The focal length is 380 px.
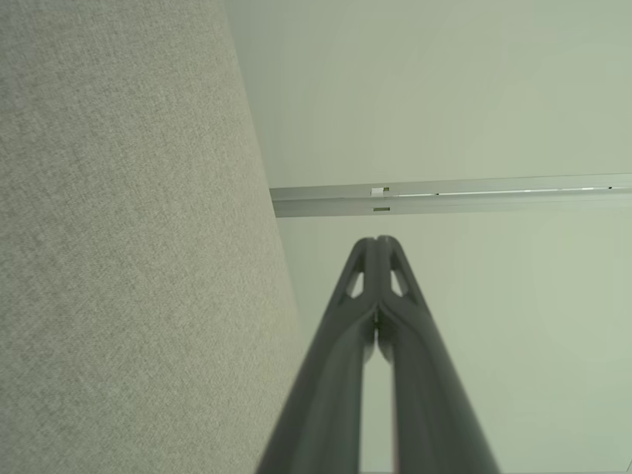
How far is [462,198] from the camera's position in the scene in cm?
72.2

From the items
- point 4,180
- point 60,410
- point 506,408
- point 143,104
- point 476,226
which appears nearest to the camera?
point 4,180

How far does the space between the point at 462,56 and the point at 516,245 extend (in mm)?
394

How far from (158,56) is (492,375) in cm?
99.9

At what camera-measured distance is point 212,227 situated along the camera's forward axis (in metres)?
0.305

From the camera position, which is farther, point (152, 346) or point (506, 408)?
point (506, 408)

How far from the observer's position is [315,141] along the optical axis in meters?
0.728

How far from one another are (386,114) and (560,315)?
0.596 m

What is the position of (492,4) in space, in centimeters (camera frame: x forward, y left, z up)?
(55.4, -27.6, 36.7)

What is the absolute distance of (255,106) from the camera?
713mm

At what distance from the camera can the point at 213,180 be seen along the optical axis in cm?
31.0

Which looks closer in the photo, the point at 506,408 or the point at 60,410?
the point at 60,410

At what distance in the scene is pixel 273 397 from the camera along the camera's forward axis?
1.385 ft

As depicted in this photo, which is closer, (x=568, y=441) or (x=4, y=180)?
(x=4, y=180)

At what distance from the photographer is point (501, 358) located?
0.900 m

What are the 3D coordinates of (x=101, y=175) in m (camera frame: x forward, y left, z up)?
(0.200, 0.106, 0.031)

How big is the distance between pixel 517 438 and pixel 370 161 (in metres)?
0.919

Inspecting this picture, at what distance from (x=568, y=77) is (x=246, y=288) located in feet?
2.001

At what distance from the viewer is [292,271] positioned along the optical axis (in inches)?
35.45

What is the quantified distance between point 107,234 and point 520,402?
1.093 meters

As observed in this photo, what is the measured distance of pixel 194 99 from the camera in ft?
0.944

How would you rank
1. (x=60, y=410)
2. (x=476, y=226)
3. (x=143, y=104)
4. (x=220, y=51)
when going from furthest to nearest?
(x=476, y=226), (x=220, y=51), (x=143, y=104), (x=60, y=410)

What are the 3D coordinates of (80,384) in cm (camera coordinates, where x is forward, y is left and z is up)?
(18.8, 10.9, -6.9)
